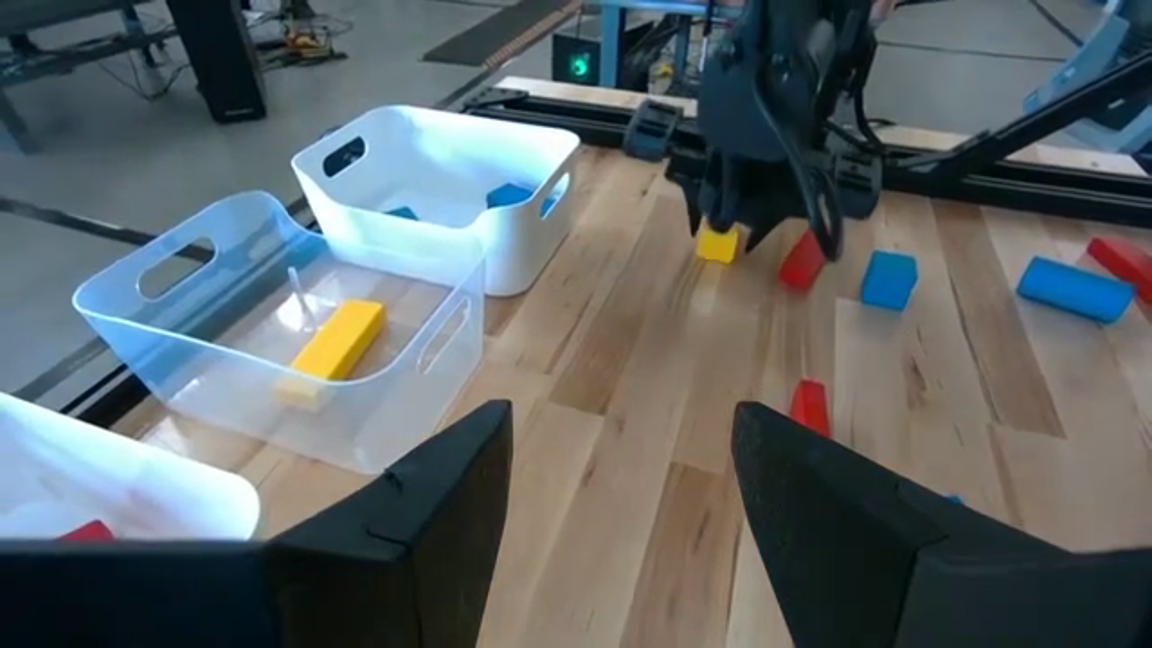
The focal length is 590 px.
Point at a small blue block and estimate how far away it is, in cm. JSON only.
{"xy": [890, 276], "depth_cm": 42.5}
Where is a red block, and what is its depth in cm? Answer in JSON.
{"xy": [810, 398], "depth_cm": 33.1}
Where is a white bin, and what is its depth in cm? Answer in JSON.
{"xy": [418, 161], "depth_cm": 53.8}
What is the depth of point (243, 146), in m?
2.669
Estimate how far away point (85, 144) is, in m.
2.656
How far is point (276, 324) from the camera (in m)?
0.412
